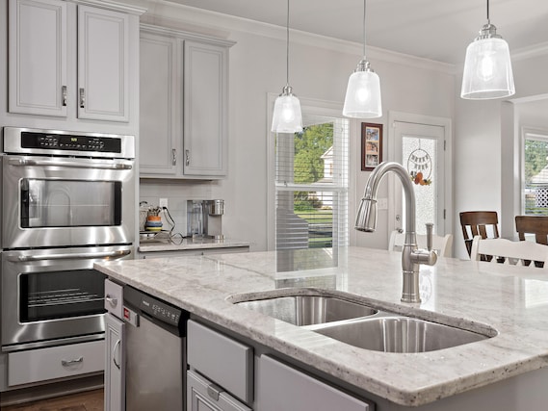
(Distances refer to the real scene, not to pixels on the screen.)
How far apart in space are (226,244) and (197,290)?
1.98m

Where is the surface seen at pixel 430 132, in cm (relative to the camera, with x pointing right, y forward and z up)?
(171, 545, 80)

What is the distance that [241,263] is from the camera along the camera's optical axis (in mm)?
2173

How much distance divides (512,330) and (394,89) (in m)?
4.38

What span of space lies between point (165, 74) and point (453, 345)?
2.97 m

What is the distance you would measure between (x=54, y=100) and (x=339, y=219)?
276cm

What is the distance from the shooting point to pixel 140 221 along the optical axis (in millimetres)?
3741

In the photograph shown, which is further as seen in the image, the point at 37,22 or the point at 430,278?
the point at 37,22

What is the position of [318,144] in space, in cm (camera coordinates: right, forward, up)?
(41, 465, 56)

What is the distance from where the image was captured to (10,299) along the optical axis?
113 inches

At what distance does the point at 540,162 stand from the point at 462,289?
5129mm

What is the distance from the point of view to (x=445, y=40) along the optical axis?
4.68 metres

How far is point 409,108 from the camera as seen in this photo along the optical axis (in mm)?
5281

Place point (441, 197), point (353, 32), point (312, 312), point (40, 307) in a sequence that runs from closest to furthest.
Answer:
point (312, 312)
point (40, 307)
point (353, 32)
point (441, 197)

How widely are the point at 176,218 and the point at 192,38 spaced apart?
4.47 ft

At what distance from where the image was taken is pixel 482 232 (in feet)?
15.7

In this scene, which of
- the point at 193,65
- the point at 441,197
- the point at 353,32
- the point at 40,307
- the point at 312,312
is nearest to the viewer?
the point at 312,312

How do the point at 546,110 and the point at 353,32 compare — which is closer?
the point at 353,32

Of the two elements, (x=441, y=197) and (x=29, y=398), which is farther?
(x=441, y=197)

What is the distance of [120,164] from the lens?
3202 millimetres

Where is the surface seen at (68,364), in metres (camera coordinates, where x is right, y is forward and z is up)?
(-1.23, 3.03, -0.95)

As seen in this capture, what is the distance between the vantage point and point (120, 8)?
3221 millimetres

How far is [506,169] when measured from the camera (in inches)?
203
